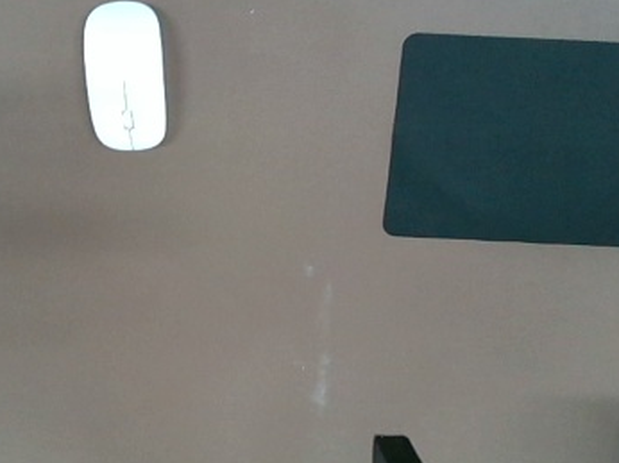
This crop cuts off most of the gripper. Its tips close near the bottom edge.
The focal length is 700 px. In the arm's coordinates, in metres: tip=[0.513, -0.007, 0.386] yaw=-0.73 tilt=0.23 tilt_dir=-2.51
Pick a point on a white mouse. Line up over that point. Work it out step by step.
White mouse: pixel (124, 29)
Where the gripper would land: (225, 109)
Offset right in the image ≈ -0.072 m
Offset up in the image ≈ 0.064 m
Image right, in the arm's axes = (cos(yaw), sin(yaw)) = (cos(-0.73), sin(-0.73)) = (0.745, -0.667)
Image up, in the arm's axes = (-sin(yaw), cos(yaw)) = (0.667, 0.745)
Move = offset right · image right + offset up · image up = -0.072 · (0.745, -0.667) + 0.064 · (0.667, 0.745) = (-0.011, 0.096) m
Goal = tip + move = (0.513, -0.007) + (-0.011, 0.096) = (0.502, 0.089) m
Length of the move = √((-0.011)² + 0.096²) = 0.097 m
Lined up already (within 0.02 m)? 0.097 ≥ 0.02, so no
